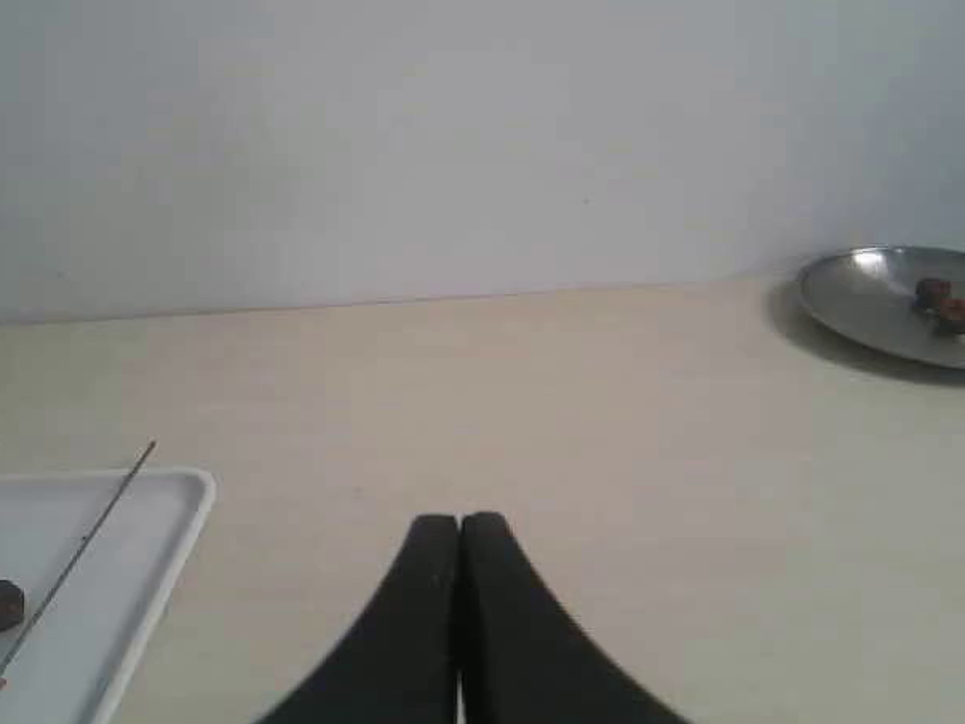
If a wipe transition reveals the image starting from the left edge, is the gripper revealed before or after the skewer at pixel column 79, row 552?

after

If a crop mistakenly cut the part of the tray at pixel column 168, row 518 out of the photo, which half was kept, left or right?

right

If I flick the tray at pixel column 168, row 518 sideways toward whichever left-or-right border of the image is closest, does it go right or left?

left

